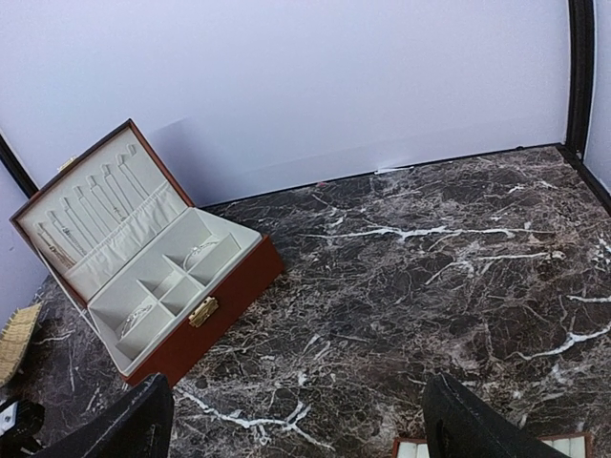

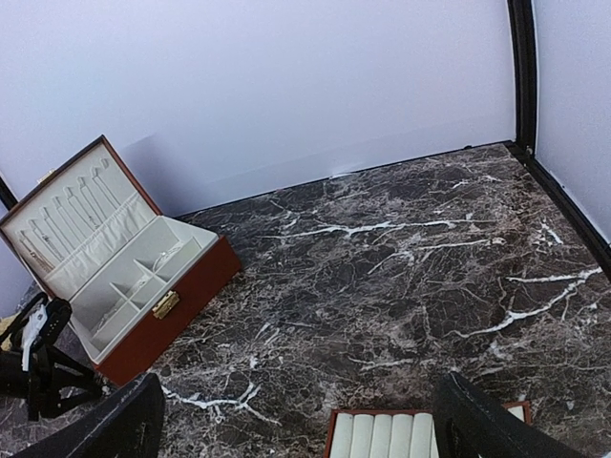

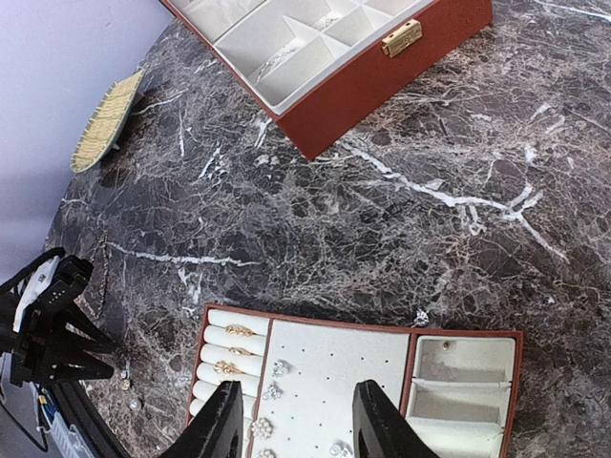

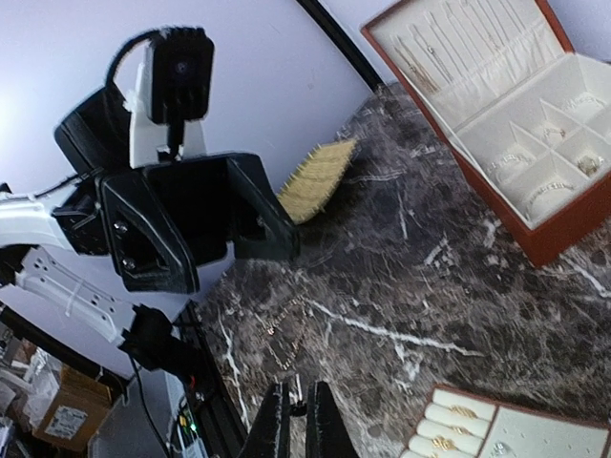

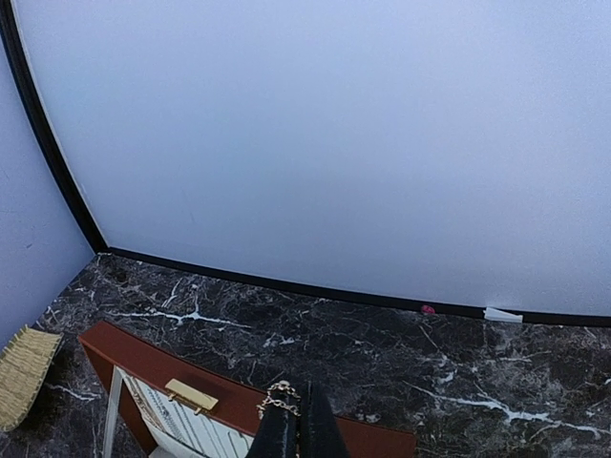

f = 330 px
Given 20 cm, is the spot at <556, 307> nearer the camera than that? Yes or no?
no

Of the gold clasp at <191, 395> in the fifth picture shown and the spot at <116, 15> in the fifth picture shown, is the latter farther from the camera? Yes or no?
yes

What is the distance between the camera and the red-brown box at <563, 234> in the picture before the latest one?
Somewhere near 21.8 cm.

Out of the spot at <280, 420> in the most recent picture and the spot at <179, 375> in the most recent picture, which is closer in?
That's the spot at <280, 420> in the most recent picture.

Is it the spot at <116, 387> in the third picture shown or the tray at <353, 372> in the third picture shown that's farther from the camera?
Farther: the spot at <116, 387> in the third picture shown

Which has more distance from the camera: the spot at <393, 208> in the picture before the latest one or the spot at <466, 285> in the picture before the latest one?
That would be the spot at <393, 208> in the picture before the latest one.

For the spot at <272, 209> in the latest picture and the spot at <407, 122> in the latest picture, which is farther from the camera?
The spot at <272, 209> in the latest picture, it's more distant.

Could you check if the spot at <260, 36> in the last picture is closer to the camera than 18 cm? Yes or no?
no

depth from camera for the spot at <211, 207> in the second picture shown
About 64.7 cm from the camera.

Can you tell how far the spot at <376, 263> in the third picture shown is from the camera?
Depth: 21.2 cm.

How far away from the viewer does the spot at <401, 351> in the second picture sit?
The depth is 27.6 cm.

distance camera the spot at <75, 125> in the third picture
56.8 cm, roughly.

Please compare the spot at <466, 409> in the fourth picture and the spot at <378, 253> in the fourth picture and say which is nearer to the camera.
The spot at <466, 409> in the fourth picture, it seems.

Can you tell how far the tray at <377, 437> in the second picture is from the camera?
Looks like 20.5 cm.

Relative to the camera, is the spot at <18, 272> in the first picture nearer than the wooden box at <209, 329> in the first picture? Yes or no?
no

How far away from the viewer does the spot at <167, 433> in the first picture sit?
I'd estimate 8.6 cm.

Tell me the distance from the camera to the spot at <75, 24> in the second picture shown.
41.0 cm or so.

